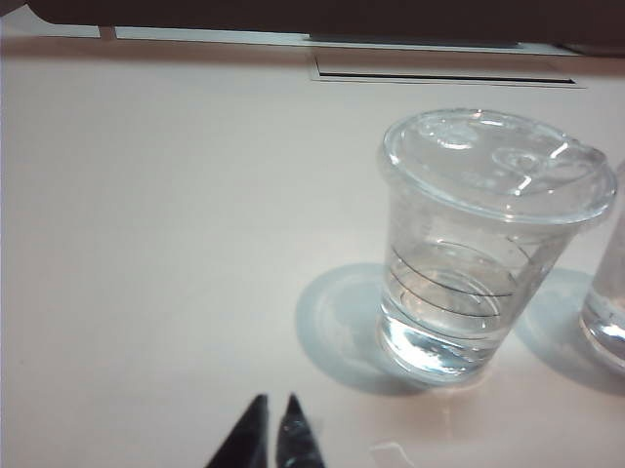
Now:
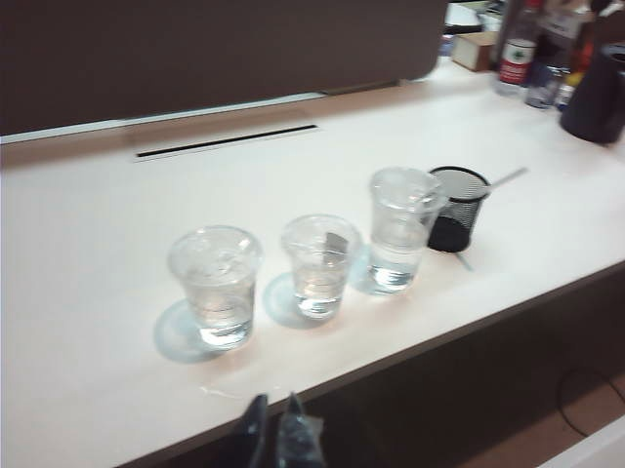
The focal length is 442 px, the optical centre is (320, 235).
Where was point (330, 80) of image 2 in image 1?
[595, 31]
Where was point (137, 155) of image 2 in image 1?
[319, 74]
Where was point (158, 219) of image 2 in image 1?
[333, 146]
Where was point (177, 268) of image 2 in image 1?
[402, 163]
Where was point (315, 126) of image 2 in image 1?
[573, 82]
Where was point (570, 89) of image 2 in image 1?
out of view
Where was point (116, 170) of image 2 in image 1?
[290, 84]
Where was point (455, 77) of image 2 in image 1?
out of view
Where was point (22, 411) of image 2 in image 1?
[36, 381]
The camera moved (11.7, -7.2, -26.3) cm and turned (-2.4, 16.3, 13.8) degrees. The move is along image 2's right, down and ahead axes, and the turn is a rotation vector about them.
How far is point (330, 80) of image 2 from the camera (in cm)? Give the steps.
Same point in image 1: (595, 31)
Lens distortion: small
With the camera's turn undone = (595, 31) rotated by (2.4, -16.3, -13.8) degrees = (397, -9)
Parallax in y = -9 − 80 = -89 px
Pixels from centre = -9 − 235 = -244 px
Depth = (focal length × move down − pixels from centre × move ahead) / parallax = (442 × (-7.2) − (-244) × (-26.3)) / (-89) = (-3182.4 − 6417.2) / (-89) = -9599.6 / (-89) = 107.9 cm
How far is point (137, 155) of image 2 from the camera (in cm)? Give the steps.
Same point in image 1: (319, 74)
Lens distortion: small
With the camera's turn undone = (319, 74) rotated by (2.4, -16.3, -13.8) degrees = (145, 64)
Parallax in y = 64 − 155 = -91 px
Pixels from centre = 64 − 235 = -171 px
Depth = (focal length × move down − pixels from centre × move ahead) / parallax = (442 × (-7.2) − (-171) × (-26.3)) / (-91) = (-3182.4 − 4497.3) / (-91) = -7679.7 / (-91) = 84.4 cm
